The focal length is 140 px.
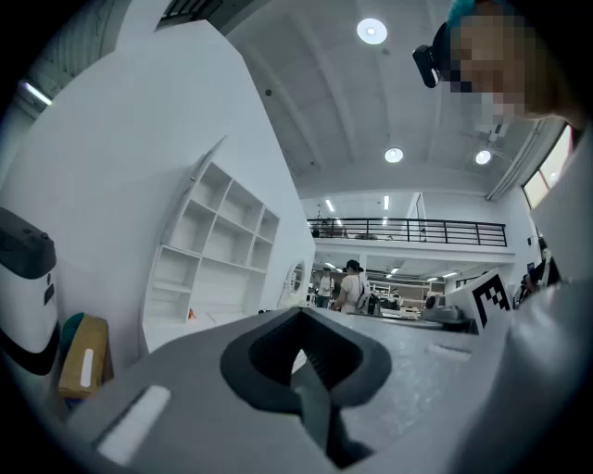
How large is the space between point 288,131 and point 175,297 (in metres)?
5.232

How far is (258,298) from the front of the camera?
128.0cm

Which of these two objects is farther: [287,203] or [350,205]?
[350,205]

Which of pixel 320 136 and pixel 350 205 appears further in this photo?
pixel 350 205

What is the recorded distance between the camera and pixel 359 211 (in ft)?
19.297

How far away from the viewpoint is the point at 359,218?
417.6cm

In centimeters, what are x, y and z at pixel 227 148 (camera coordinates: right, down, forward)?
(-65.3, -84.2, 111.0)

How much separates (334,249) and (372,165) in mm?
3373

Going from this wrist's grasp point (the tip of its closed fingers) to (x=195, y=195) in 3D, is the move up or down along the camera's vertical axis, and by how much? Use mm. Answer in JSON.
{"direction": "up", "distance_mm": 383}

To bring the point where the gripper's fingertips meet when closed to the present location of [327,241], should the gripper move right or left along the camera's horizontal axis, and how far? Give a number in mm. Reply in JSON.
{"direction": "right", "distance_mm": 938}

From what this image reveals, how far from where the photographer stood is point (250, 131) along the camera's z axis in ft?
4.288

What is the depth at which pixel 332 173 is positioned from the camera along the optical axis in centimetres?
498.5

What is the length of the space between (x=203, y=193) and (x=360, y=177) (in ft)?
16.160

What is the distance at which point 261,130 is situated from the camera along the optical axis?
1.435m

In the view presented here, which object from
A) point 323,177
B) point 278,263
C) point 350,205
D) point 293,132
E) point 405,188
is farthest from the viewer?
point 350,205

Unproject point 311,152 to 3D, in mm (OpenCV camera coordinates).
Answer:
(539, -3116, 4618)

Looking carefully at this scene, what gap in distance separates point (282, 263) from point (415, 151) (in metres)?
5.289

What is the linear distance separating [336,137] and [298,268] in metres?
4.399

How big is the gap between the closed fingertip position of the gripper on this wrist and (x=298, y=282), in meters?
2.420

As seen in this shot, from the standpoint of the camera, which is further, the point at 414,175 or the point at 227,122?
the point at 414,175

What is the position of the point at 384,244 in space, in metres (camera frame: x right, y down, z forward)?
(2.437, 0.197, 3.513)

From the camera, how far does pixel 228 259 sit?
121.5 cm

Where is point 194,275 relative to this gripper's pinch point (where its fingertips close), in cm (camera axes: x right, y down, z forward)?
(-67.7, 19.2, 66.9)

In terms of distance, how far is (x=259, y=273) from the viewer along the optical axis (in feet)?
4.487

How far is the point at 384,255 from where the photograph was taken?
11.456 ft

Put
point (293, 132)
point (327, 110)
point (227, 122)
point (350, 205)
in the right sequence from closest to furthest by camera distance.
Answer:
point (227, 122) → point (327, 110) → point (293, 132) → point (350, 205)

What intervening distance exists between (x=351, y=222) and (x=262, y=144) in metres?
3.661
